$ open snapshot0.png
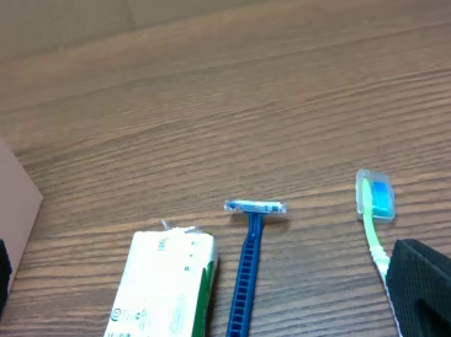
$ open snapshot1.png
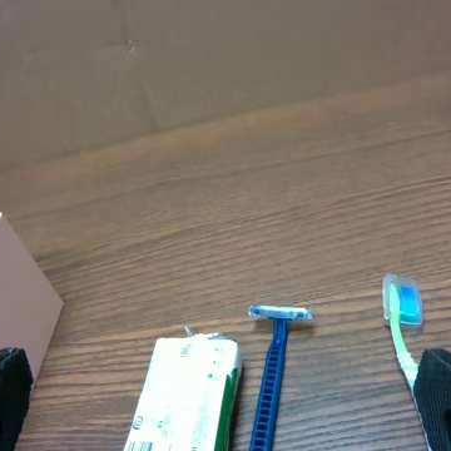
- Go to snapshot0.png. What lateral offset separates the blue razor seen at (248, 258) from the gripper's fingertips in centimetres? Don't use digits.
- Right four centimetres
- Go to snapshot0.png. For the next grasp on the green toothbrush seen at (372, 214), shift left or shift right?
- Right
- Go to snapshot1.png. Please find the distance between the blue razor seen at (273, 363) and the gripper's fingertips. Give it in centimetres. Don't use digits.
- Eighteen centimetres
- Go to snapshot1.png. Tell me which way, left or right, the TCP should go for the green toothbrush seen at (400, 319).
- Right
